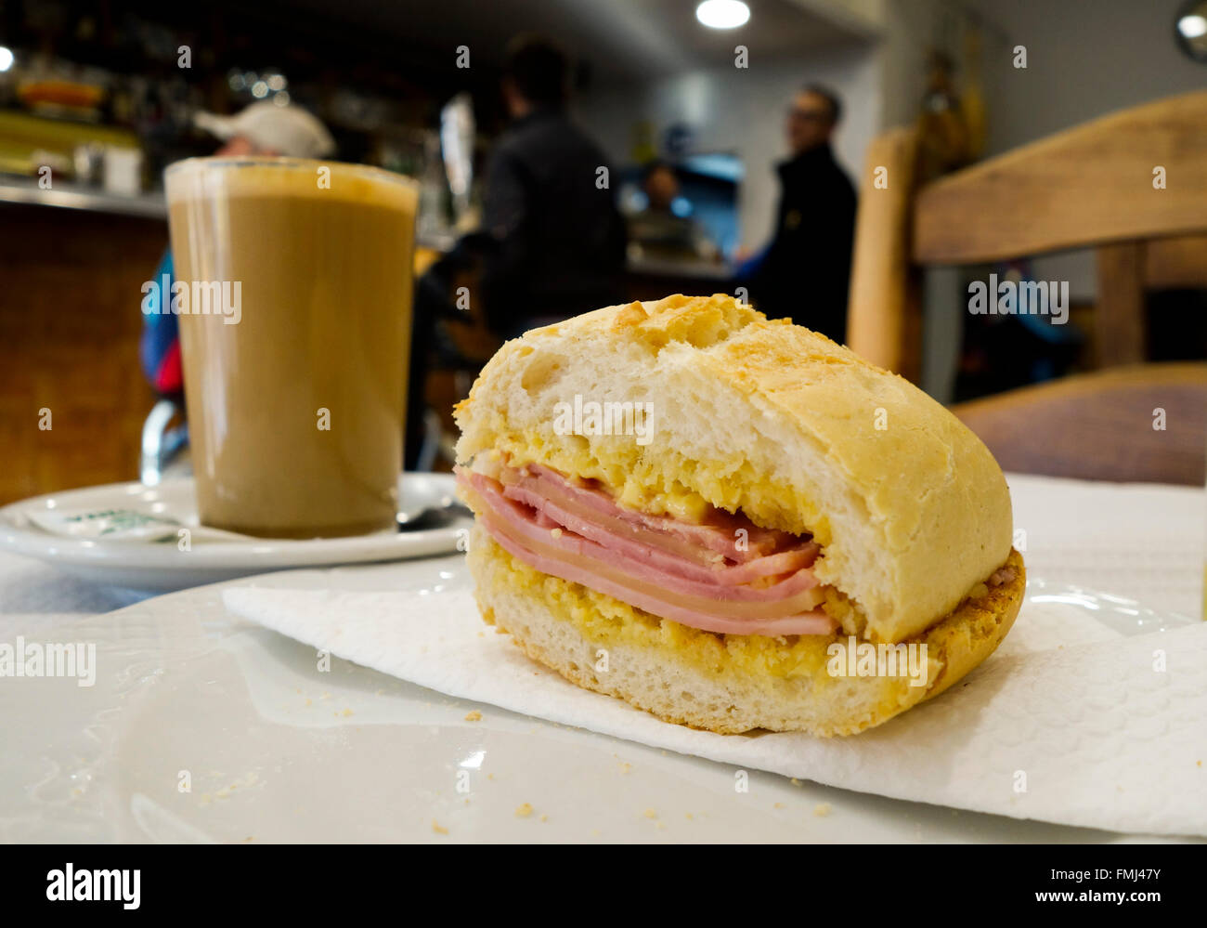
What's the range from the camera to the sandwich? 21.8 cm
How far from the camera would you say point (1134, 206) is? 31.0 cm
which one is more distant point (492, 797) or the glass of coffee the glass of coffee
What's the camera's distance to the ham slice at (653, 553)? 22.0 cm
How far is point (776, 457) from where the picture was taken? 20.6 cm
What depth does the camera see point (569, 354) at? 22.6 cm
